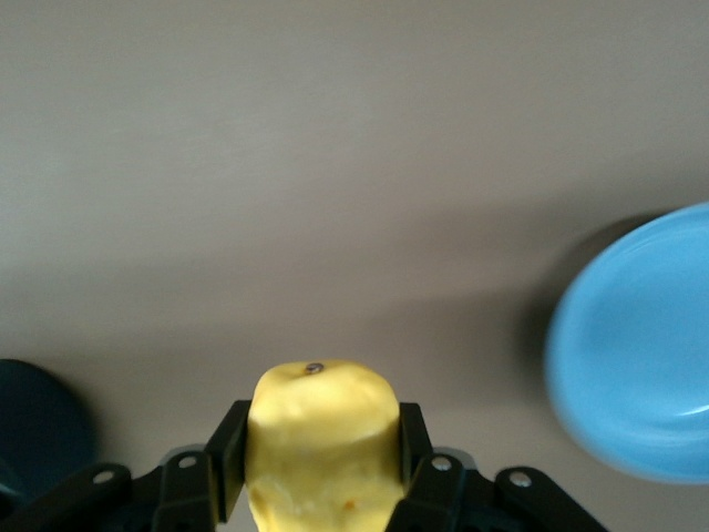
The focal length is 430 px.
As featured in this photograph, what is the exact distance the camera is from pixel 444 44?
0.277 metres

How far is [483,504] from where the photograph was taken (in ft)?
0.344

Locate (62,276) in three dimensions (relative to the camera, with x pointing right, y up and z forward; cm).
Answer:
(-24.9, -0.7, 35.9)

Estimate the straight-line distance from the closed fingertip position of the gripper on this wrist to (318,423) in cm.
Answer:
3.2

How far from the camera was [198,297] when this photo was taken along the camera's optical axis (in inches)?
13.59

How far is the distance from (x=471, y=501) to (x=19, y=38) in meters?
0.415

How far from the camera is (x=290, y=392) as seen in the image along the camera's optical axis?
141 mm

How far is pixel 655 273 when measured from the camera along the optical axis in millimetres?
290

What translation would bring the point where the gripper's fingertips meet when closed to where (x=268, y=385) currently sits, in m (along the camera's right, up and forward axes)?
(-0.019, 0.020, -0.018)

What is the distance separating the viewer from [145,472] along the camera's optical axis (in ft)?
1.297

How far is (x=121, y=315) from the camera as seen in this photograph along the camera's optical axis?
1.179 ft

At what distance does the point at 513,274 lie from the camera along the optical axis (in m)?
0.307

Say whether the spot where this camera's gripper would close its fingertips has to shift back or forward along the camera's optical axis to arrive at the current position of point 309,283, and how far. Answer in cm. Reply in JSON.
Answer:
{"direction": "forward", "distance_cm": 16.5}

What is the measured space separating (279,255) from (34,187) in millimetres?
209

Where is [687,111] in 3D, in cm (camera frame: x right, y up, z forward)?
(20.8, 9.9, 26.8)

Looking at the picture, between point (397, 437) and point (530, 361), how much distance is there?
214 millimetres

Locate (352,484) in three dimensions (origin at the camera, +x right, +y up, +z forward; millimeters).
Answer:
(-1, -68, 133)

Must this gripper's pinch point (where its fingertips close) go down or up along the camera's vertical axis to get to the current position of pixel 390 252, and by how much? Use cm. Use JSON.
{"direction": "up", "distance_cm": 7.1}

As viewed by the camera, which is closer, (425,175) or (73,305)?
(425,175)

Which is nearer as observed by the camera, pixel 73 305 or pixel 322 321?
pixel 322 321

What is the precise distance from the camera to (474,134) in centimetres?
28.8

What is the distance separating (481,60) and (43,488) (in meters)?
0.453

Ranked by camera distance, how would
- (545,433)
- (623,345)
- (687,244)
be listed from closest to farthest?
(687,244), (623,345), (545,433)

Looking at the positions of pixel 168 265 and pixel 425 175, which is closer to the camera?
pixel 425 175

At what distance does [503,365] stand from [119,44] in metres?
0.367

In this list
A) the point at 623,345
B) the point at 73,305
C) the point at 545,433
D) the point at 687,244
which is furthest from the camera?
the point at 73,305

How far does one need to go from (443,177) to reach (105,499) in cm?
25.9
